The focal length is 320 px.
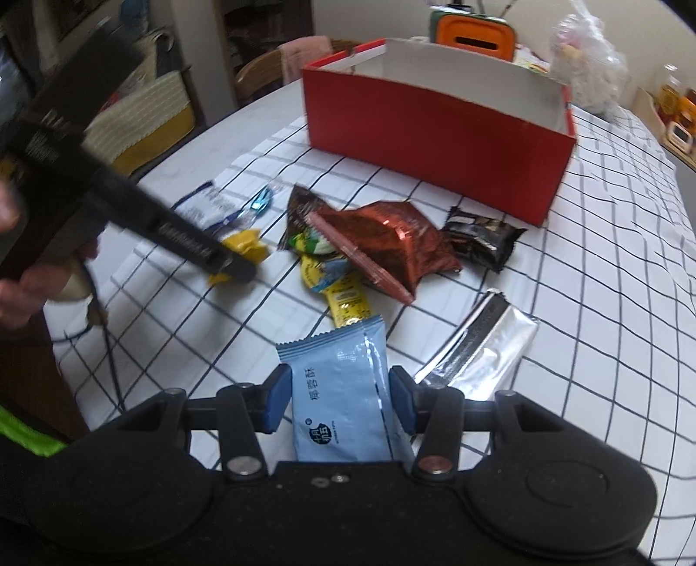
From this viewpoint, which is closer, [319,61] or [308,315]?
[308,315]

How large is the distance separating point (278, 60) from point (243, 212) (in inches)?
24.80

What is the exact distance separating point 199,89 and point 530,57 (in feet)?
6.301

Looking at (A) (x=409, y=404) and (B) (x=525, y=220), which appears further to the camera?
(B) (x=525, y=220)

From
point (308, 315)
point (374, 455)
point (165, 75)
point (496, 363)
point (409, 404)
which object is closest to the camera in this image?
point (409, 404)

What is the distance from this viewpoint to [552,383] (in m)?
0.191

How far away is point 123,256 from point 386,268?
0.274m

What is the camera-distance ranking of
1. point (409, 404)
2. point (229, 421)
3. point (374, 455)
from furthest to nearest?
point (374, 455) > point (409, 404) > point (229, 421)

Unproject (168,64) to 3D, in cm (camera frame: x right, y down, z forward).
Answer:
(-104.7, -140.8, 138.5)

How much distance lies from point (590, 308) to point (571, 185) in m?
0.197

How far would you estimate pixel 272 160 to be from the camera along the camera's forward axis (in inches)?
14.17

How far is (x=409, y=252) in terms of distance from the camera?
0.628ft

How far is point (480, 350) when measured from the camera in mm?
190

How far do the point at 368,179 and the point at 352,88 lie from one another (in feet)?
0.326

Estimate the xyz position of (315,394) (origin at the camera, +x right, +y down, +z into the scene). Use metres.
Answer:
(-0.011, 0.043, 0.138)

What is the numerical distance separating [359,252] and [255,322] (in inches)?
3.67

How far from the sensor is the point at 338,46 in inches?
28.31

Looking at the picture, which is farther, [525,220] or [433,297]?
[525,220]

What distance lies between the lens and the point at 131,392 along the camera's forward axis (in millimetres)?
202

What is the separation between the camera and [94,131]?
3.749 feet

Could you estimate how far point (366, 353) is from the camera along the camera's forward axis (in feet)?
0.465

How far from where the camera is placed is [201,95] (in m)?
1.707

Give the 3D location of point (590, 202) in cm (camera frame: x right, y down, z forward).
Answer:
(31.0, -11.5, 30.2)
